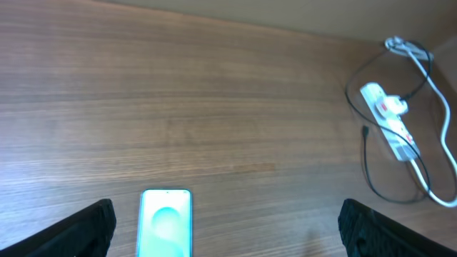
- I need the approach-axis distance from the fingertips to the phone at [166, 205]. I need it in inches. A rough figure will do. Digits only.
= 7
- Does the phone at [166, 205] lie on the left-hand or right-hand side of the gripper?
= left
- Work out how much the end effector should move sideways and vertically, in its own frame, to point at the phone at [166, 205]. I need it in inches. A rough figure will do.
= left: 4 and down: 7
